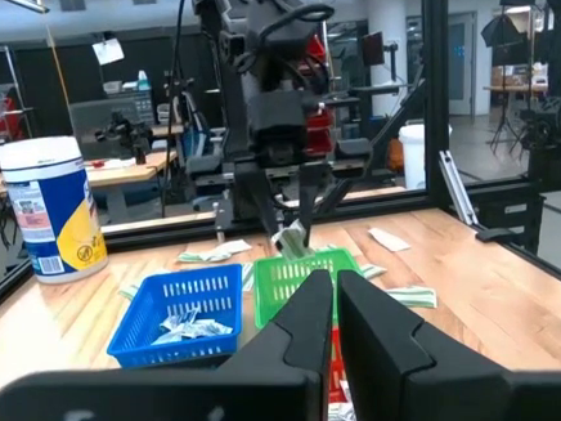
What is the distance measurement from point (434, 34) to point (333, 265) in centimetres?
46.3

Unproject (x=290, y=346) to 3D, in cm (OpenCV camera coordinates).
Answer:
(0.2, 2.1, 6.5)

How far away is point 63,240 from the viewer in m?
0.617

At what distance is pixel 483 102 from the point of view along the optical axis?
3.774 meters

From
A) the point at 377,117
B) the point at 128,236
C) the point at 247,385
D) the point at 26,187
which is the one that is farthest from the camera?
the point at 377,117

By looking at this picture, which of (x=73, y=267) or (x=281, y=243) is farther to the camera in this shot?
(x=73, y=267)

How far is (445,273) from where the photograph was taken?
52.8cm

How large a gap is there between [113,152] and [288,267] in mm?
2234

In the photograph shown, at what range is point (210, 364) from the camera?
35.0 centimetres

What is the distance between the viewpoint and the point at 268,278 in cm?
48.3

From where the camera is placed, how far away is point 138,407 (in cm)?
3.6

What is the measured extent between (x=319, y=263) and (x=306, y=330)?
16.39 inches

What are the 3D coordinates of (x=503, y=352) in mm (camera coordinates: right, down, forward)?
(206, 131, 371)

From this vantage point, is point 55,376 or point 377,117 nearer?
point 55,376

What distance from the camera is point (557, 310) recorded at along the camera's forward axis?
421mm

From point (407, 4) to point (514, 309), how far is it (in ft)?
12.700

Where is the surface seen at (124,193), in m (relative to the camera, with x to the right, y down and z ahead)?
(-0.774, -0.082, 2.102)

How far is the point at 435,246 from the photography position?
611mm

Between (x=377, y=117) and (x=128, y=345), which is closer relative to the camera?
(x=128, y=345)

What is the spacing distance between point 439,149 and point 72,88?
3121 mm

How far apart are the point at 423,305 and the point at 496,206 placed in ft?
1.356

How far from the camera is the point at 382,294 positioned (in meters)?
0.087

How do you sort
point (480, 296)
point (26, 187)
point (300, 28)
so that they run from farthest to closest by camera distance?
1. point (26, 187)
2. point (480, 296)
3. point (300, 28)
